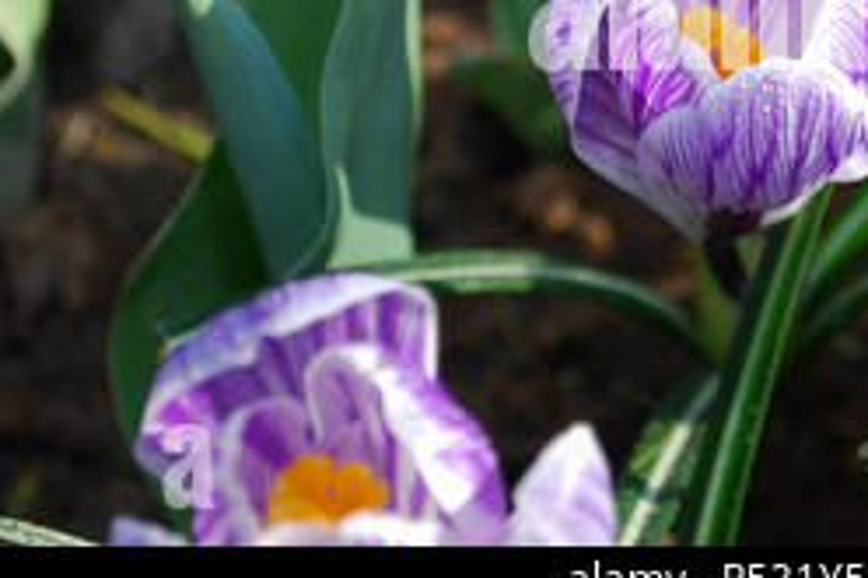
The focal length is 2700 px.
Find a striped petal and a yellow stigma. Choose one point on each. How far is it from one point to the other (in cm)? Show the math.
Striped petal: pixel (278, 355), depth ≈ 34.1 cm
Yellow stigma: pixel (323, 492), depth ≈ 33.6 cm
Offset across the image ≈ 1.8 cm
Depth offset = 34.1 - 33.6 = 0.5 cm
Total distance = √(offset across the image² + depth offset²) = √(1.8² + 0.5²) = 1.9 cm
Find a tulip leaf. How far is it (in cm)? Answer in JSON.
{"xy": [299, 82], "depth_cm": 43.1}
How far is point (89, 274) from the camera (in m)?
0.505
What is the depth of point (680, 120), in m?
0.366
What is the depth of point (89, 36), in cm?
56.7
